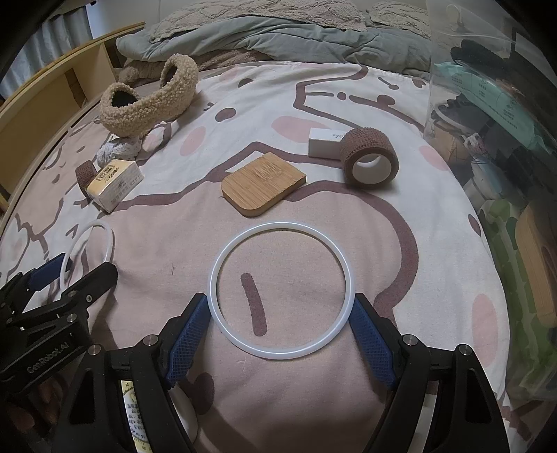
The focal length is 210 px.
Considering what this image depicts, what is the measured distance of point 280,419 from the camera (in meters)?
0.077

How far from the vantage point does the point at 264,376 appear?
0.089 metres

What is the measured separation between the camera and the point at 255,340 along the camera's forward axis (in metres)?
0.099

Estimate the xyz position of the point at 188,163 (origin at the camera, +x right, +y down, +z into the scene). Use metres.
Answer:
(-0.087, -0.072, 0.181)

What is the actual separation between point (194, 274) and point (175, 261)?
1.8 cm

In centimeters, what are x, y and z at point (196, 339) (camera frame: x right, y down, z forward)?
(-4.0, 4.7, 8.9)

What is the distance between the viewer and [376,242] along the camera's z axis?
0.124 metres

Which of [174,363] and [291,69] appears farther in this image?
[291,69]

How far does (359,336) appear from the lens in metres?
0.091

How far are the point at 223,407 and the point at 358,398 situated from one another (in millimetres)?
66

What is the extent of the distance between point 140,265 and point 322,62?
0.590 m

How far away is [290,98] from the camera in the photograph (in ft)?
0.727

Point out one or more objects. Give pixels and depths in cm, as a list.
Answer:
- wooden block (263, 183): 14.9 cm
- bandage rolls (371, 157): 12.7 cm
- bedsheet (313, 105): 21.5 cm

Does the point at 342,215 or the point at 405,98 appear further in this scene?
the point at 405,98

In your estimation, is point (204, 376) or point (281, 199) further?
point (281, 199)

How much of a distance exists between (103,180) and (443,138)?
0.348 meters

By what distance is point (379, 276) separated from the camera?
0.368 feet

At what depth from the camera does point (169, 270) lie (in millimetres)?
123
